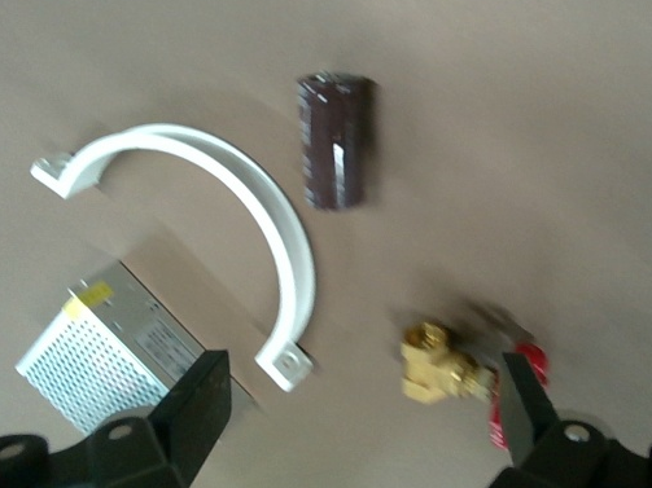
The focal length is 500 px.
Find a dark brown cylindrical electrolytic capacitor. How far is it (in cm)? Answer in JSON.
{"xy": [335, 100], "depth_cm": 22.6}
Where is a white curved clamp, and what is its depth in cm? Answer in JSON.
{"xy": [68, 174], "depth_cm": 28.2}
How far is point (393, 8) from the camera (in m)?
0.226
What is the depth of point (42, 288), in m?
0.359
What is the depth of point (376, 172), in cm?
25.6
